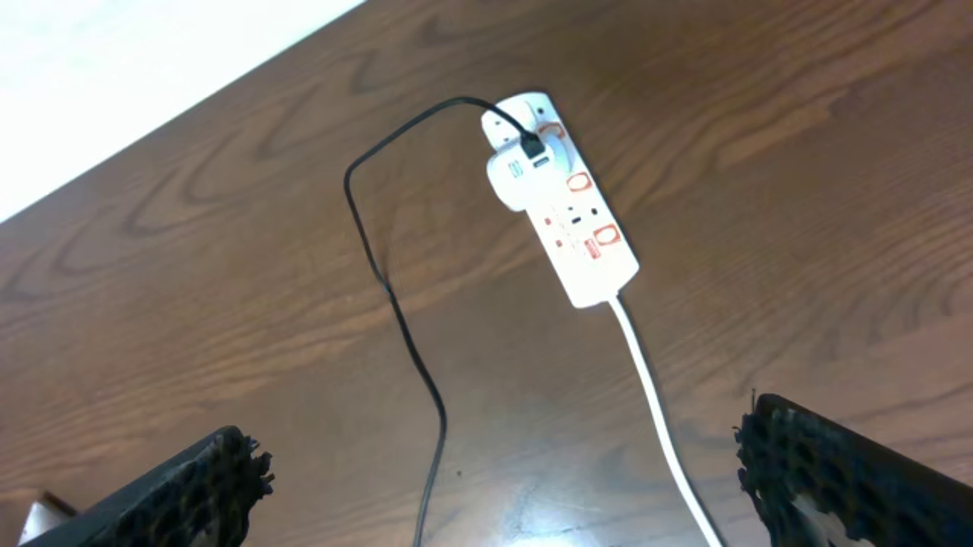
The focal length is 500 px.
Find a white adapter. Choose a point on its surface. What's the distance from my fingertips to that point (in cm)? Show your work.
Where the fingertips would meet: at (480, 451), depth ≈ 9.5 cm
White adapter: at (545, 187), depth ≈ 41.4 cm
Forward = object depth - fingertip depth = 41.4 - 9.5 = 31.9 cm
Right of the fingertips ≈ 5.3 cm
Down from the fingertips ≈ -10.5 cm
Distance = sqrt(forward^2 + right^2 + down^2) = sqrt(31.9^2 + 5.3^2 + (-10.5)^2) = 34.0 cm
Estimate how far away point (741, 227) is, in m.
0.417
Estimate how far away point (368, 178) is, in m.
0.516
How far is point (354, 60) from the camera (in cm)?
54.1
